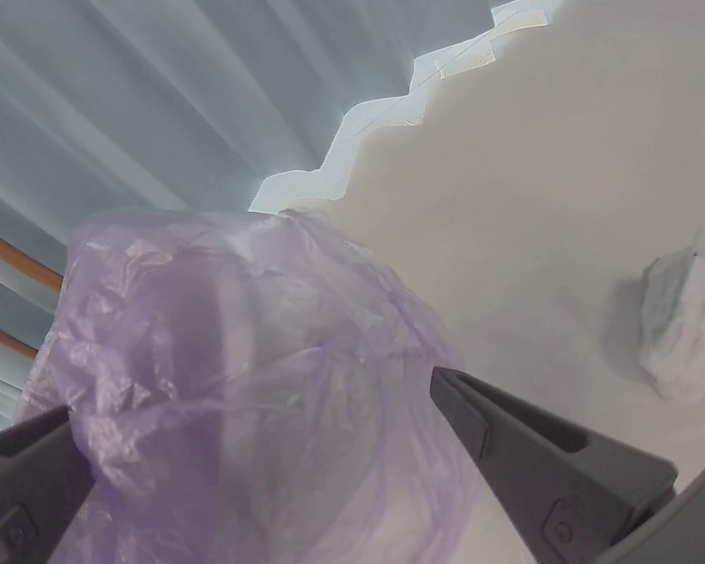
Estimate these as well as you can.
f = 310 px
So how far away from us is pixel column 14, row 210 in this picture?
30.9 cm
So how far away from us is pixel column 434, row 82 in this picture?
48.3 cm
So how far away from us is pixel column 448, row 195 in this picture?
37.3 cm
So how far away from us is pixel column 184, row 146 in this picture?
41.0 cm
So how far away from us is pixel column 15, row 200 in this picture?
30.3 cm
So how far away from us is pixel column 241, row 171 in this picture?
50.0 cm
